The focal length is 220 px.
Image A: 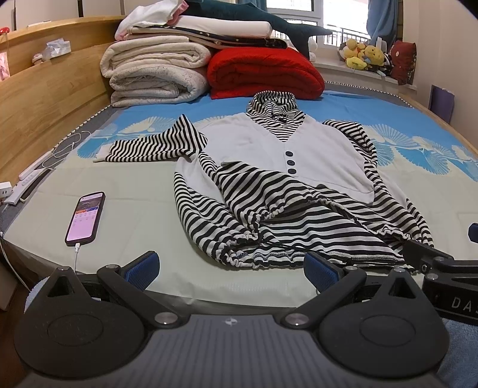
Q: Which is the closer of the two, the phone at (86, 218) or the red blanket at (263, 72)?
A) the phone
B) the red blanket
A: A) the phone
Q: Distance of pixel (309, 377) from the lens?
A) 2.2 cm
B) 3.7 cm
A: B) 3.7 cm
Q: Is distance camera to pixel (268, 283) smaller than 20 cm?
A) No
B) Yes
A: A) No
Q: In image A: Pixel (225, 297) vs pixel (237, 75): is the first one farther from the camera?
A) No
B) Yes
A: A) No
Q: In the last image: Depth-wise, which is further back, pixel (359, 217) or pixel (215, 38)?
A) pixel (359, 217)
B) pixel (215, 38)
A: B) pixel (215, 38)
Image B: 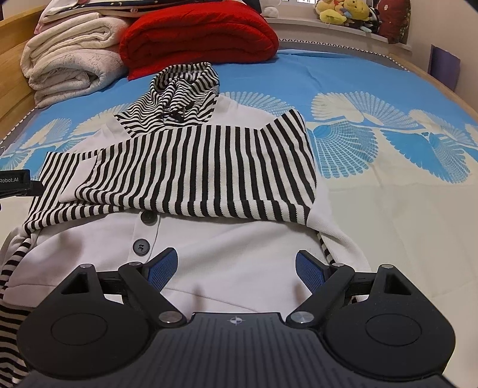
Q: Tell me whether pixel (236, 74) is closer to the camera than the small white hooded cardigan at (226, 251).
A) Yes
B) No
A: B) No
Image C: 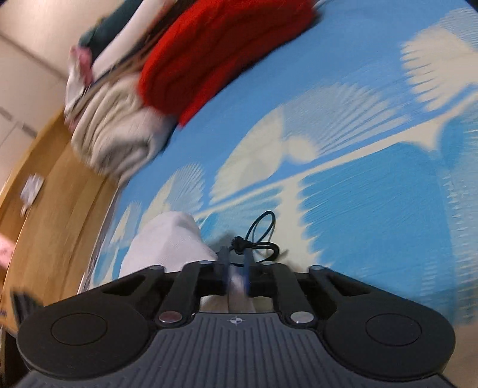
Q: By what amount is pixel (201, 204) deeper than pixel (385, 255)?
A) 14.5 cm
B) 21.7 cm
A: B) 21.7 cm
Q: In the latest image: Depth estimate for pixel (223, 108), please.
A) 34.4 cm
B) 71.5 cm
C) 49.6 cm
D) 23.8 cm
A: C) 49.6 cm
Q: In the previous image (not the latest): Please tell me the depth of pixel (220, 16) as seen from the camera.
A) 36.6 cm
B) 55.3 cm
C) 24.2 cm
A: B) 55.3 cm
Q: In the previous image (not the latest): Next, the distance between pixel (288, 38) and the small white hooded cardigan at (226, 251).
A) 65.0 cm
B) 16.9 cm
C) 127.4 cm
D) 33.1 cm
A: C) 127.4 cm
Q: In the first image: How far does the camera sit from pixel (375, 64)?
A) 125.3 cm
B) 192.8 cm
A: A) 125.3 cm
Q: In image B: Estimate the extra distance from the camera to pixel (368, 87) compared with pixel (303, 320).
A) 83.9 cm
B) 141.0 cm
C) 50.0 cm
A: C) 50.0 cm
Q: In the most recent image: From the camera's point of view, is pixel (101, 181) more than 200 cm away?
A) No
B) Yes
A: A) No
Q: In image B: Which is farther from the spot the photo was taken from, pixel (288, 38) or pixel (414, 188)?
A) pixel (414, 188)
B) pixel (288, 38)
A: B) pixel (288, 38)
